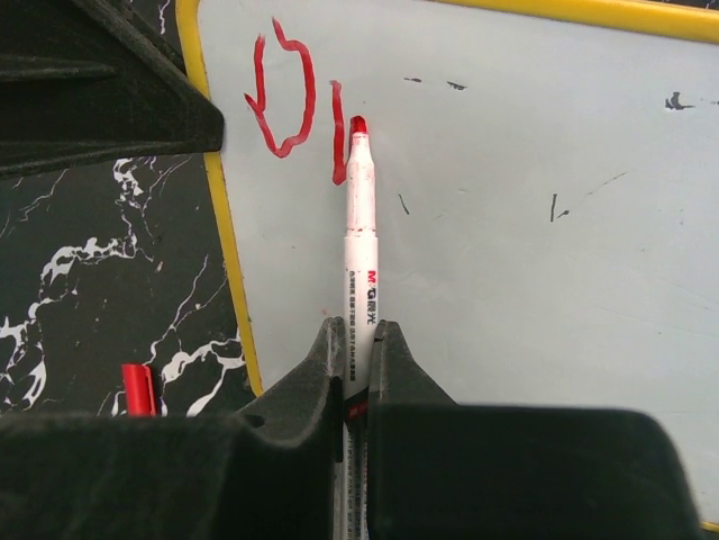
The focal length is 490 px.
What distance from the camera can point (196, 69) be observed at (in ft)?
0.47

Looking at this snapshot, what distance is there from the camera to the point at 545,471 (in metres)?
0.03

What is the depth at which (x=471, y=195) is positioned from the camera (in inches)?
5.59

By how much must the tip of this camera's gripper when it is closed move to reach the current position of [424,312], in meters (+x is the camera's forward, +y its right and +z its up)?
(0.030, 0.022, 0.004)

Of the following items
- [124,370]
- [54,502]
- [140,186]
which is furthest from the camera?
[140,186]

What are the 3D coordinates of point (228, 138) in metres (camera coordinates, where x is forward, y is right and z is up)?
(0.155, -0.041, 0.041)

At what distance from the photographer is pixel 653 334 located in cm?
15.5

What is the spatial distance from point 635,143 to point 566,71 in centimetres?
2.6

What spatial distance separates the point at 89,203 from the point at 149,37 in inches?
9.20

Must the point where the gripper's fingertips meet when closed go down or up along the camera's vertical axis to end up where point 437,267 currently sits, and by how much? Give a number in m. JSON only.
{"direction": "up", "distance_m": 0.020}

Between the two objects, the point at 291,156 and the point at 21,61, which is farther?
the point at 291,156

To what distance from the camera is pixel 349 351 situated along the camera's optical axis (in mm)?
128

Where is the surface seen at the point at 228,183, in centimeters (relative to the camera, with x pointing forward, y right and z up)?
(16.8, -4.4, 2.9)

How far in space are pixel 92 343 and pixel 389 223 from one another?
0.777 ft

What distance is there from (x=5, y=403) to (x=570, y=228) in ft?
1.11

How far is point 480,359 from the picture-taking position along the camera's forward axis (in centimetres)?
18.7

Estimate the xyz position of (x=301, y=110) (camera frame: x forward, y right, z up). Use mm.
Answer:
(141, -16, 46)

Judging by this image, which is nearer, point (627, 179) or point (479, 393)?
point (627, 179)

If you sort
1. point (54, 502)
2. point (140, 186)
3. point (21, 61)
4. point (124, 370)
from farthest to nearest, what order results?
1. point (140, 186)
2. point (124, 370)
3. point (21, 61)
4. point (54, 502)

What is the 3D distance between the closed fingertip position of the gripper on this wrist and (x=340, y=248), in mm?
35

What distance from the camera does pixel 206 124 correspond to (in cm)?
14.7

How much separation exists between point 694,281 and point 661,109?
0.185 feet

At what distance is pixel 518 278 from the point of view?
15.6 centimetres

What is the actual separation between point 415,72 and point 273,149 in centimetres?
5.1

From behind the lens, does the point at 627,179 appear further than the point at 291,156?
No

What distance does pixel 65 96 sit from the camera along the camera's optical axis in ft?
0.41

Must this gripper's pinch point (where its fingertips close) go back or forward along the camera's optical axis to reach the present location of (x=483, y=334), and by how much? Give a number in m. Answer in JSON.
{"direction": "forward", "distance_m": 0.029}
